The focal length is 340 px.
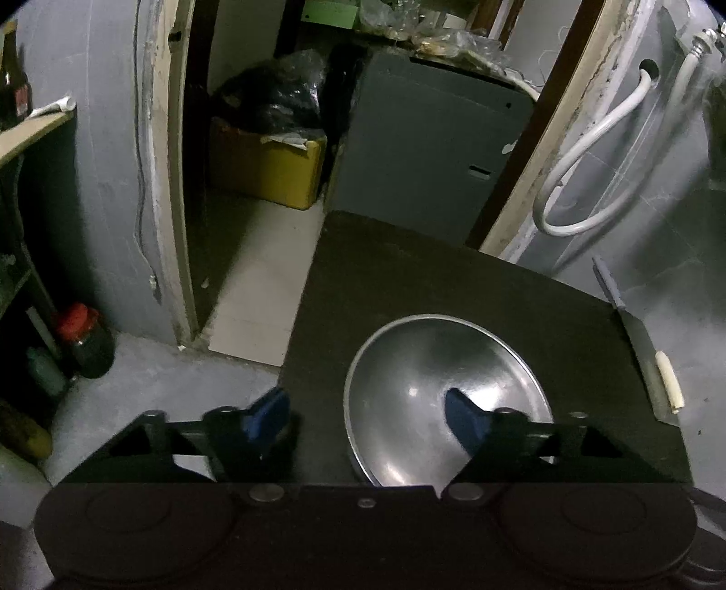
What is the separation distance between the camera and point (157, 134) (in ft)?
1.620

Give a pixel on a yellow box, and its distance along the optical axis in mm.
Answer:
[268,168], 1409 mm

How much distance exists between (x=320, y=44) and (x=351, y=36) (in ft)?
0.542

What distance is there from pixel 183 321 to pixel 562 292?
967 millimetres

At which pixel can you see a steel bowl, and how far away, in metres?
[412,416], 0.189 metres

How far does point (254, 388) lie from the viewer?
98.8 cm

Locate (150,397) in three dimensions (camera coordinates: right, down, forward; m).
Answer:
(-0.666, 0.256, 0.855)

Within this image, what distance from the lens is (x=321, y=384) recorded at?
0.705 ft

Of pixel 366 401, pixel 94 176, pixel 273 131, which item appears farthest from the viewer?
pixel 273 131

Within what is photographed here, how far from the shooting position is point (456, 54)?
32.17 inches

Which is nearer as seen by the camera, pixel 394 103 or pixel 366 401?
pixel 366 401

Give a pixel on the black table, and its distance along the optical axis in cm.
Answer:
[409, 272], 31.2 cm

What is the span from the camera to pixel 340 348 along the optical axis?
23.7 cm

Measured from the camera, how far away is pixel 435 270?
325mm

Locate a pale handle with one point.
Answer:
(670, 382)

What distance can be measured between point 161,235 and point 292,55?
1.141 m

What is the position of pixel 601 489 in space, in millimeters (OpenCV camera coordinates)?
(47, 35, 49)

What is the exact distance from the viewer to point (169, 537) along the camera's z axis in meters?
0.040

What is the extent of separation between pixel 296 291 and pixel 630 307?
109.8 cm

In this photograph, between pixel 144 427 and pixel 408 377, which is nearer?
pixel 144 427

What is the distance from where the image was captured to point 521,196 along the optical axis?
1.976 feet
